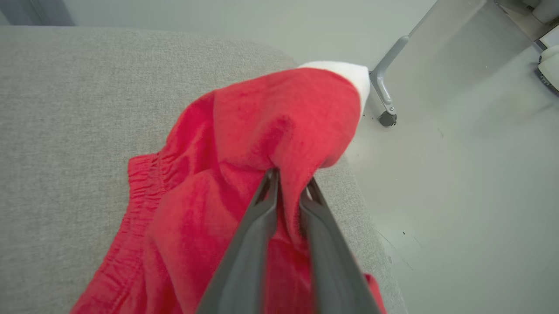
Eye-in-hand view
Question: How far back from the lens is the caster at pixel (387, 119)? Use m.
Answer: 0.752 m

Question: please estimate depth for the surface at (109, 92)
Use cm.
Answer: 16.1 cm

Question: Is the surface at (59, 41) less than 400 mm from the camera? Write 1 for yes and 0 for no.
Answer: 1

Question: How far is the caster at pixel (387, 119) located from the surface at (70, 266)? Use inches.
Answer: 32.7 in

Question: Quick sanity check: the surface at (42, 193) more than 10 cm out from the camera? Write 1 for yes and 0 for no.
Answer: 1

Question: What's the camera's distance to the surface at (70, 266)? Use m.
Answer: 0.113 m

